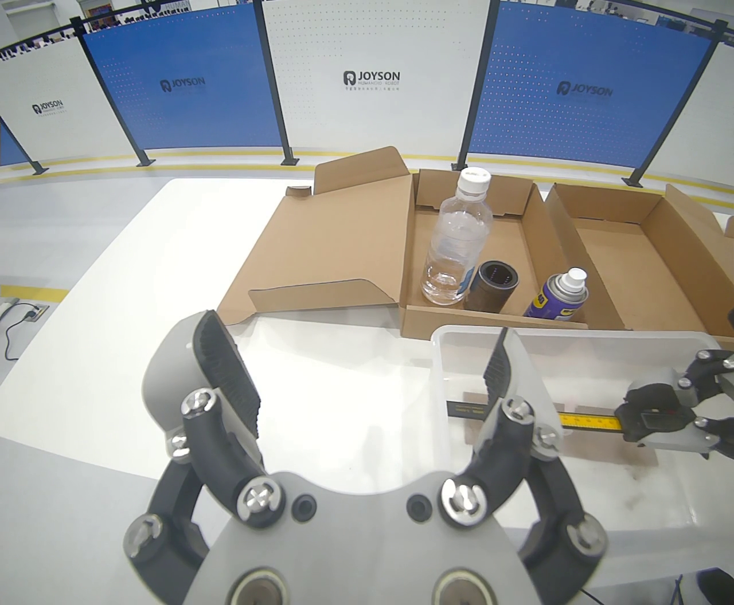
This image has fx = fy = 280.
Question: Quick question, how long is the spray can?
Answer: 6.3 cm

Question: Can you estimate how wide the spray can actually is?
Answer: 4.2 cm

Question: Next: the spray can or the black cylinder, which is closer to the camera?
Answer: the spray can

